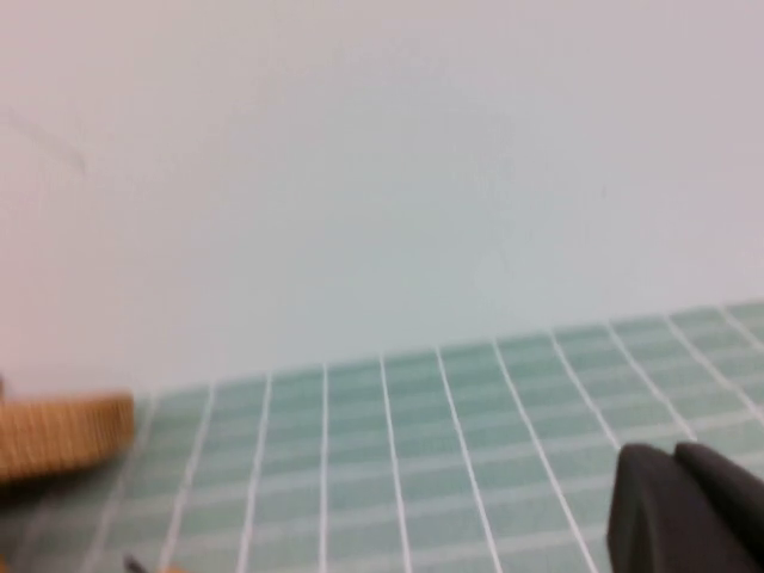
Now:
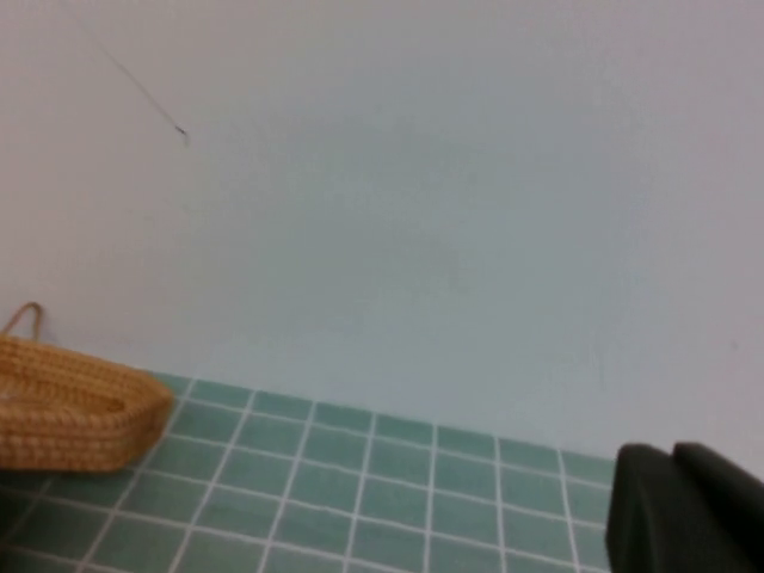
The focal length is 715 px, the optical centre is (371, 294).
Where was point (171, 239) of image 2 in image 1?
[97, 272]
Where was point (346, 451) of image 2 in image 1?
[306, 406]
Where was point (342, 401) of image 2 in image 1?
[293, 371]
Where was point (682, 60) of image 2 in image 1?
out of view
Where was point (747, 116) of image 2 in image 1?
out of view
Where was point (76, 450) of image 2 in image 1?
[57, 455]
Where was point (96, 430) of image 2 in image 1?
[70, 434]
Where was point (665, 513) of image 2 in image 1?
on the gripper
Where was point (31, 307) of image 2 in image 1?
out of view
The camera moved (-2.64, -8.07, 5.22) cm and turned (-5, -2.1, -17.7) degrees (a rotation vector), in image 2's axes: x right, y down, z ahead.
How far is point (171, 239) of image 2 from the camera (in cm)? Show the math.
In image 1: (97, 272)
Lens distortion: small
Without the rotation = (97, 272) rotated by (5, 2.1, 17.7) degrees = (152, 132)
Parallax in y = 132 - 239 = -107 px
Pixels from centre = 132 - 294 = -162 px
Depth = (focal length * move down - pixels from centre * move ahead) / parallax = (715 * (-8.07) - (-162) * 5.22) / (-107) = (-5770.05 - (-845.64)) / (-107) = -4924.41 / (-107) = 46.0 cm
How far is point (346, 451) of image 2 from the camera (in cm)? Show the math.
In image 1: (306, 406)
Lens distortion: small
Without the rotation = (306, 406) rotated by (5, 2.1, 17.7) degrees = (311, 323)
Parallax in y = 323 - 451 = -128 px
Pixels from centre = 323 - 294 = 29 px
Depth = (focal length * move down - pixels from centre * move ahead) / parallax = (715 * (-8.07) - 29 * 5.22) / (-128) = (-5770.05 - 151.38) / (-128) = -5921.43 / (-128) = 46.3 cm
